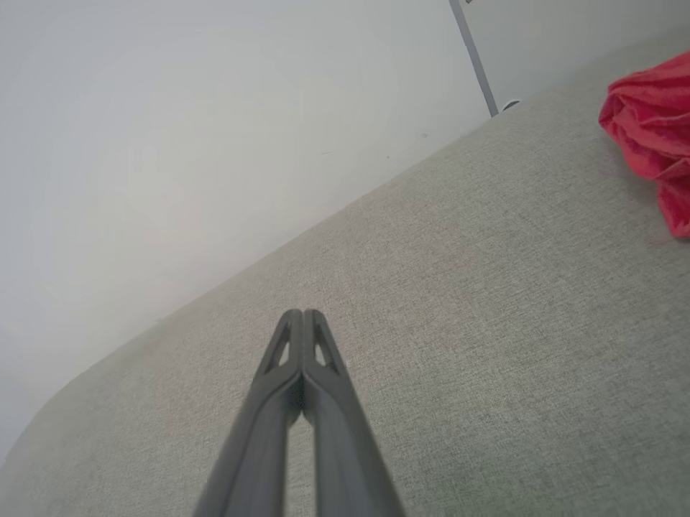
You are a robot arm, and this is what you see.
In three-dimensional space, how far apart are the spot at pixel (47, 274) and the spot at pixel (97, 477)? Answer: 54.3 cm
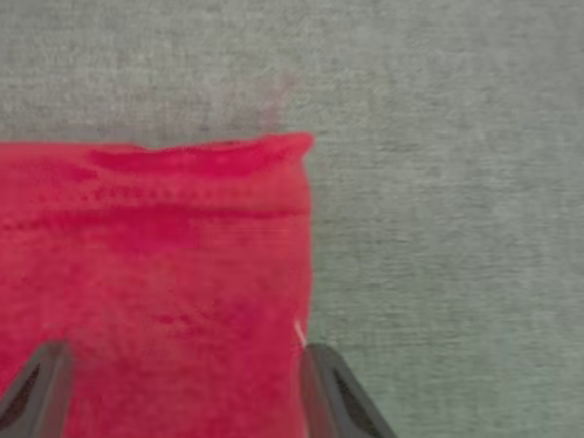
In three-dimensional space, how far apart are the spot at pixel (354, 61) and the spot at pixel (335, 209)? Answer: 4.4 cm
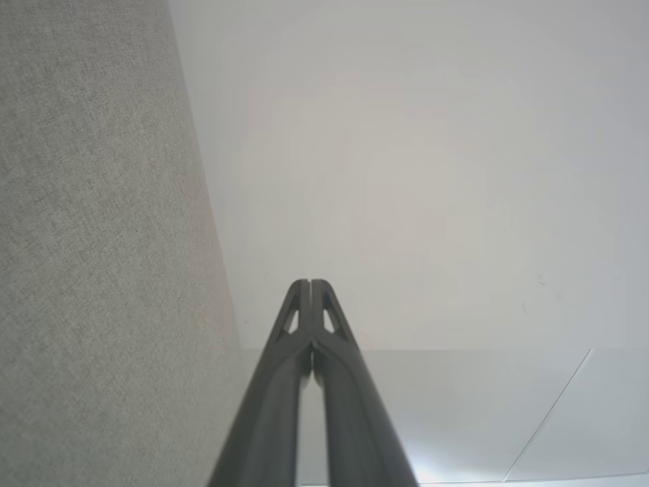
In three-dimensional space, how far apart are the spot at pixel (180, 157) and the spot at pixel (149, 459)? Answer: 25.7 cm
